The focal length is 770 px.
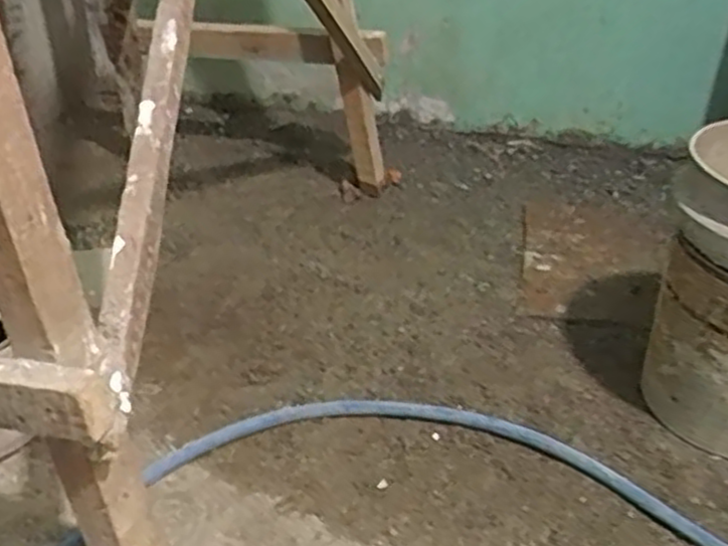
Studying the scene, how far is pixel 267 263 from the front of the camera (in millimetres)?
1348

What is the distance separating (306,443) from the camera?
0.985 meters

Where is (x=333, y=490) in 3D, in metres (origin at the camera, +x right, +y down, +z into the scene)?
(-0.036, 0.260, 0.921)

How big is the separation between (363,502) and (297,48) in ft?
2.783

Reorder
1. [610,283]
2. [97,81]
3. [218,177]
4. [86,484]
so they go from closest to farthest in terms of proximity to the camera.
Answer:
[86,484], [610,283], [218,177], [97,81]

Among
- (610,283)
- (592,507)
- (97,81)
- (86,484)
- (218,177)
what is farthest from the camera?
(97,81)

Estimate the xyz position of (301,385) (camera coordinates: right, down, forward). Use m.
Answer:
(-0.087, 0.157, 1.083)

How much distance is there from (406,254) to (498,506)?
1.923 ft

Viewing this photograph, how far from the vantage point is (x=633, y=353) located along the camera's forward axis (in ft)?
3.742

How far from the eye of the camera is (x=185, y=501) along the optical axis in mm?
914

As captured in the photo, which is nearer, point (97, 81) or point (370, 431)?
point (370, 431)

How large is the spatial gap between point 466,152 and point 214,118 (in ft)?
1.929

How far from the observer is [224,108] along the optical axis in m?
1.861

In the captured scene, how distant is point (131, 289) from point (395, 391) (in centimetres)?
47.5

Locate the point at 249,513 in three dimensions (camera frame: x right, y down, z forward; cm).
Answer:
(-13.2, 27.9, 90.1)

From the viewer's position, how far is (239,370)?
3.650ft

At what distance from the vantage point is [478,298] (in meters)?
1.268

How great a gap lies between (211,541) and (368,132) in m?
0.853

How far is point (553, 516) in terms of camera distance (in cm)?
89.2

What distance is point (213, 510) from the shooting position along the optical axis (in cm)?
90.6

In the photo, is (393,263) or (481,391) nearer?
(481,391)

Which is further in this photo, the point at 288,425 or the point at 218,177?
the point at 218,177

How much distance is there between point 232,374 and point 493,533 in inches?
17.13
